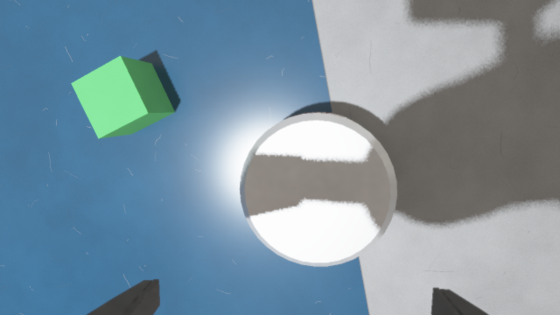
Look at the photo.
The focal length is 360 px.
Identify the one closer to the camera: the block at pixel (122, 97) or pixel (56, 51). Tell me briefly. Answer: The block at pixel (122, 97), it seems.
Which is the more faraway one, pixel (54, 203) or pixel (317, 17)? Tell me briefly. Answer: I think pixel (54, 203).
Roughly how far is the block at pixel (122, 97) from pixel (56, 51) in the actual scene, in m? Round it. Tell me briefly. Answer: The distance is about 0.08 m.
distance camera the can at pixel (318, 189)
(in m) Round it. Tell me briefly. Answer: The depth is 0.19 m.
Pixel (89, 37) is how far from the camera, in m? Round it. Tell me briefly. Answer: It's 0.23 m away.
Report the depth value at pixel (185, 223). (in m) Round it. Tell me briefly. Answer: Roughly 0.24 m.
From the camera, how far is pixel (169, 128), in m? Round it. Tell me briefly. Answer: Looks like 0.23 m.
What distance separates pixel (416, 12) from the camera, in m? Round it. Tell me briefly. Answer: Close to 0.20 m.
